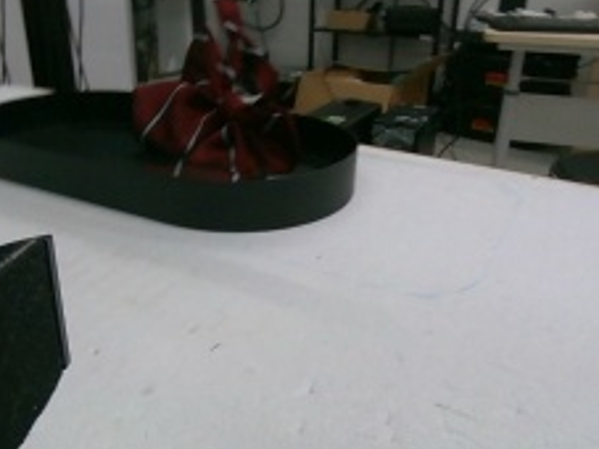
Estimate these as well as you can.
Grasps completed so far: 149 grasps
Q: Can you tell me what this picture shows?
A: A dark red striped cloth bundle sits in a black tray with rounded ends on a white tabletop, with shelves and equipment blurred in the background.
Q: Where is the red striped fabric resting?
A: It is resting in the black tray.
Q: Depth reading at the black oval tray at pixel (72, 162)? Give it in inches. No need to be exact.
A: 13 inches.
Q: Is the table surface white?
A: Yes, it is white.
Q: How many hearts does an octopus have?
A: An octopus has three hearts.
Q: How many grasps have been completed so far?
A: So far, 149 grasps have been completed.
